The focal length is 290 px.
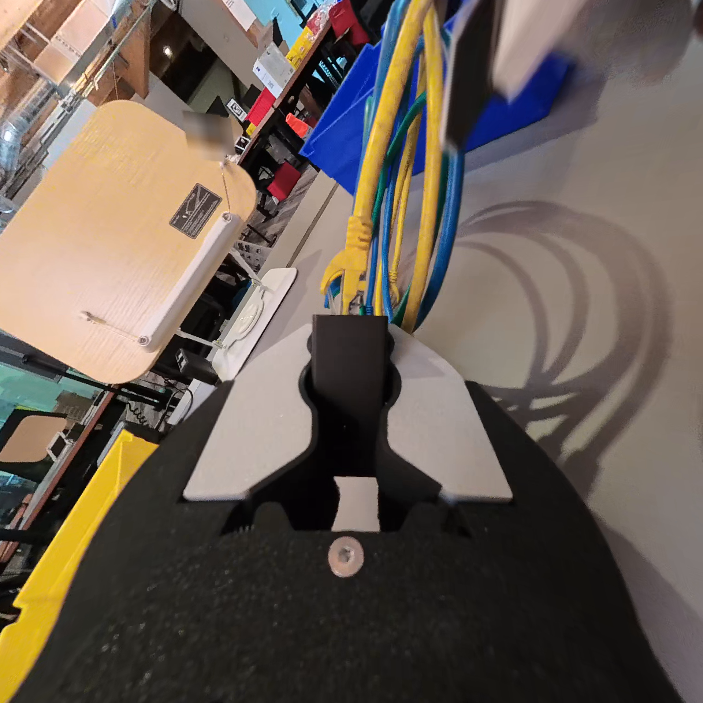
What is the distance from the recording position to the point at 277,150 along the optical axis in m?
4.432

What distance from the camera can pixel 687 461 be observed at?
0.109 metres

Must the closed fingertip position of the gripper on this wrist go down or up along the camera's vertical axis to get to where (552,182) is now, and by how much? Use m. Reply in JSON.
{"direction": "up", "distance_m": 0.111}

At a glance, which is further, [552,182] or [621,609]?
[552,182]

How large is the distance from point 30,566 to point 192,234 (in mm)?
3734

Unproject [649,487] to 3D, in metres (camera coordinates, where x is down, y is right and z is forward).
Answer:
(0.052, 0.113, 0.112)

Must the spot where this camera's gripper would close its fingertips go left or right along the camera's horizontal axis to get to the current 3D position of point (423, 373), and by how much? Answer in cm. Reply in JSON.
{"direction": "right", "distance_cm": 2.5}

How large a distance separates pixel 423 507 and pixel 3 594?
1.406 metres

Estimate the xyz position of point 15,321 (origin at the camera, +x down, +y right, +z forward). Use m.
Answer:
(-0.038, -0.420, 0.368)

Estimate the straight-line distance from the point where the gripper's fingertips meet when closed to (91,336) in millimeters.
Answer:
408

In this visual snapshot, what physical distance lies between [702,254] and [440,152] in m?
0.132

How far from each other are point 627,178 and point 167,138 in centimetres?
50.7

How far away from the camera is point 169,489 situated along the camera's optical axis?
0.206 feet

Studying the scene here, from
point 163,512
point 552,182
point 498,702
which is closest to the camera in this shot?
point 498,702

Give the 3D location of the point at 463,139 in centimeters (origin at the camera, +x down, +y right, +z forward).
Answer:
(-5.4, 2.9, 7.6)

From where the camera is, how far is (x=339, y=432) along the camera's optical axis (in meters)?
0.093

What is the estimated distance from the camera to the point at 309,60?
240.6 cm

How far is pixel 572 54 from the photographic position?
0.264 ft

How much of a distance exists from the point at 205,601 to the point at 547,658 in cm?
4.8

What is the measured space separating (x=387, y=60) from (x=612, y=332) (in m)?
0.154

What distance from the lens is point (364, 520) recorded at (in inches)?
7.51

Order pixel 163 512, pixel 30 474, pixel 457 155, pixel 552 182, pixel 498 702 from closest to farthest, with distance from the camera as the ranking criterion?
pixel 498 702 < pixel 163 512 < pixel 457 155 < pixel 552 182 < pixel 30 474

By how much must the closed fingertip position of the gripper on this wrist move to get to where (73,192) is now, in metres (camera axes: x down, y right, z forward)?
(-0.196, -0.359, 0.240)

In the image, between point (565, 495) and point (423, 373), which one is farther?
point (423, 373)

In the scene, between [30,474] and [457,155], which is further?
[30,474]

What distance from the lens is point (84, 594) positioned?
0.157 feet

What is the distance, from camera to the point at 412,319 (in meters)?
0.126
